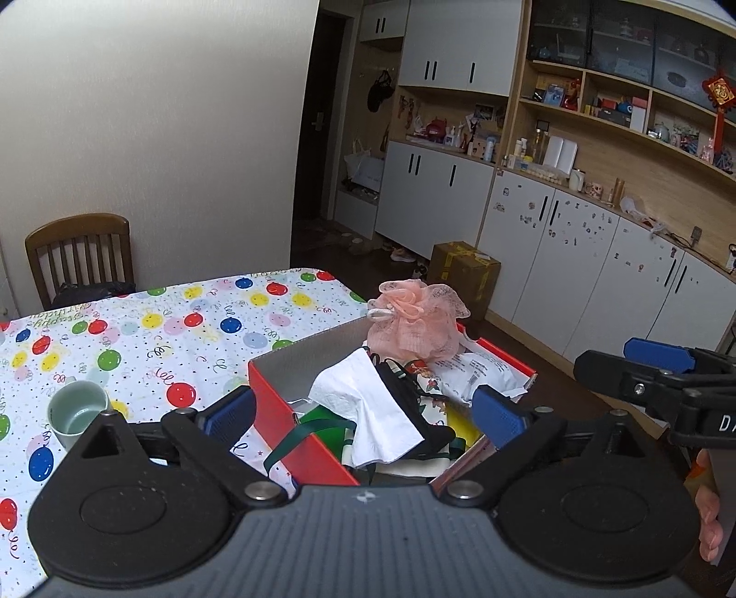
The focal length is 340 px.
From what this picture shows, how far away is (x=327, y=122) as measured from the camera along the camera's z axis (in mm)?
2881

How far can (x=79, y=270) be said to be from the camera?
0.944m

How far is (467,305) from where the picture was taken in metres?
1.954

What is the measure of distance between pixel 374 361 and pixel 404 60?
2599mm

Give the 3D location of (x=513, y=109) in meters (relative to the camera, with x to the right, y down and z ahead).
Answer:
(0.888, -1.172, 1.669)

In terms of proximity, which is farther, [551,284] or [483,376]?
[551,284]

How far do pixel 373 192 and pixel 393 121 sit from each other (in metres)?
0.681

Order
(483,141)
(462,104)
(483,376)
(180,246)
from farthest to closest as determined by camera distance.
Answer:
(462,104) > (483,141) > (180,246) > (483,376)

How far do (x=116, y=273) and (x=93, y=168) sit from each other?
1.297ft

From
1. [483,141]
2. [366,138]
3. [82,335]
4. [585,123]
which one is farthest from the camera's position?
[366,138]

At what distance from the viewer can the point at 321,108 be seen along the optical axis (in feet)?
9.091

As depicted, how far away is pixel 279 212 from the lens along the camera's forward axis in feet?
4.668

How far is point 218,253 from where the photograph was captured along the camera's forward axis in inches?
52.25

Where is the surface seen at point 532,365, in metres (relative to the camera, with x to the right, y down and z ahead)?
(0.962, 0.339, 1.786)

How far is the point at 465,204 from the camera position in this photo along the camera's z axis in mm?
2096

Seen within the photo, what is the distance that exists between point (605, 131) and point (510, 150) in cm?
63.6

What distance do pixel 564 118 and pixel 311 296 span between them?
1.996 m

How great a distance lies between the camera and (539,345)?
6.116 ft

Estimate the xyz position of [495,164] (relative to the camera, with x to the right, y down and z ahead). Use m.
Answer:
(0.797, -0.861, 1.863)

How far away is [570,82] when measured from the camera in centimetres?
144.9

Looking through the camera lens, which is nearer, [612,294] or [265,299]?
[265,299]

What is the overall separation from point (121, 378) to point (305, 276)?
447 mm

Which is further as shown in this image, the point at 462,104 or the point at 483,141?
the point at 462,104
